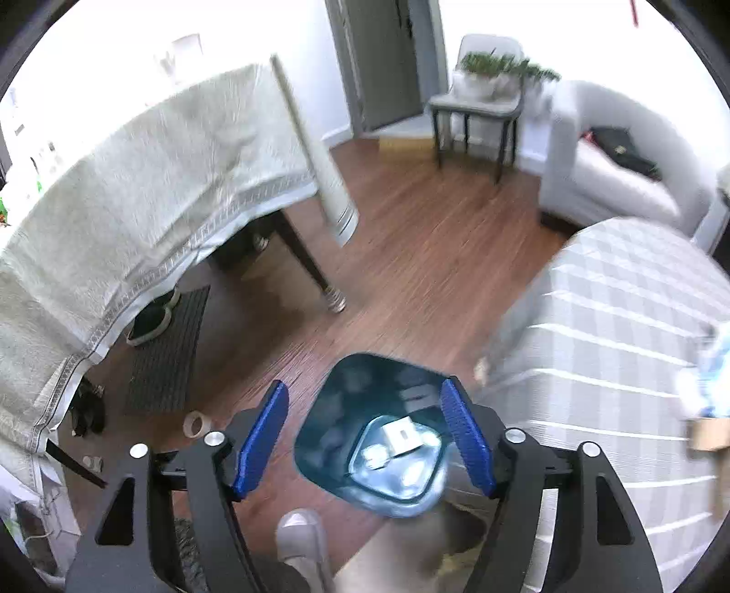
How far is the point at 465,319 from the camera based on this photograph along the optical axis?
0.79 metres

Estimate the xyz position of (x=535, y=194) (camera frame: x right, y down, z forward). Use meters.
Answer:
(0.868, -0.577, 1.146)

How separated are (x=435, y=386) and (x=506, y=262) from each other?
0.67 m

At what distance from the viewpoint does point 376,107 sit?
6.391 ft

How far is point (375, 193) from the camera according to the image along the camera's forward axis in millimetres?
1310

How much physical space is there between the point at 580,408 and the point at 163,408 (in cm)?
106.9

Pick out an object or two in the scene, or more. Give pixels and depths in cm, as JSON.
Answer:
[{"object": "flat white card", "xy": [402, 436], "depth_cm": 56.9}, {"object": "tape roll", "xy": [197, 424], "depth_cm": 68.9}, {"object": "wooden floor", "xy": [411, 256], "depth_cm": 98.8}, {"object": "crumpled paper ball", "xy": [375, 455], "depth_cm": 57.4}, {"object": "teal waste bin", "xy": [329, 411], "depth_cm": 46.4}]

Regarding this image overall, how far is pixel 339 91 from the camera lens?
1.69 metres

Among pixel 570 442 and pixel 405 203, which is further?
pixel 405 203

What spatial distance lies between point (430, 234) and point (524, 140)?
0.95 meters

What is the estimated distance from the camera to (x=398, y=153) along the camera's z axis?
1.51 m

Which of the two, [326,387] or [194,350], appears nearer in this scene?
[326,387]

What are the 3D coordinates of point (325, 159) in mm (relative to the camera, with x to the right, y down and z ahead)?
(-75, -280, 473)

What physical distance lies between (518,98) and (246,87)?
4.278ft

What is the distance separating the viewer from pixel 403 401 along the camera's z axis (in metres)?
0.57

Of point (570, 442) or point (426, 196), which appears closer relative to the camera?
point (570, 442)

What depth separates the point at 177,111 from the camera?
0.857ft

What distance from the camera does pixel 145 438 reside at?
2.203 feet
